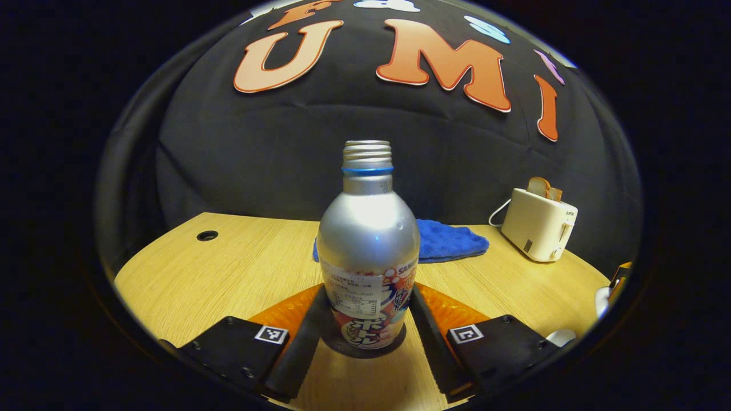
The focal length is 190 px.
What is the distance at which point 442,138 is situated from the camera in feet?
1.17

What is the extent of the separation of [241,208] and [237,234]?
0.11 metres

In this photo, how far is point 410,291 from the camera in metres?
0.11

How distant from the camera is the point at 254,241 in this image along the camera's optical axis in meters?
0.31

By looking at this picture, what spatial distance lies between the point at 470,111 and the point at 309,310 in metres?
0.50

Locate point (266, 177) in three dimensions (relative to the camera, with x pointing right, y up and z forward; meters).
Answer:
(-0.229, 0.083, 0.374)

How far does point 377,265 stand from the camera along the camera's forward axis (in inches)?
3.28

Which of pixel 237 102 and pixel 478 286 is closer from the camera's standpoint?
pixel 478 286

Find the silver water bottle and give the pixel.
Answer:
[368, 240]

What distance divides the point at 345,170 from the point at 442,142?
0.36m

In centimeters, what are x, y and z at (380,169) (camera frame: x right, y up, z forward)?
(0.7, 2.2, 8.8)

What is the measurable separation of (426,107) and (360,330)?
0.43m

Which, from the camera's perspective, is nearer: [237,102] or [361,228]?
[361,228]

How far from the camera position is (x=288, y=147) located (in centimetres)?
34.8

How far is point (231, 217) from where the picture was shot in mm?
398

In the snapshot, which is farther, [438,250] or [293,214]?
[293,214]

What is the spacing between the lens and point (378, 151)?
8.7 centimetres

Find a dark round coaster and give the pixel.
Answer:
[366,353]

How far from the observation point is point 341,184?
393mm
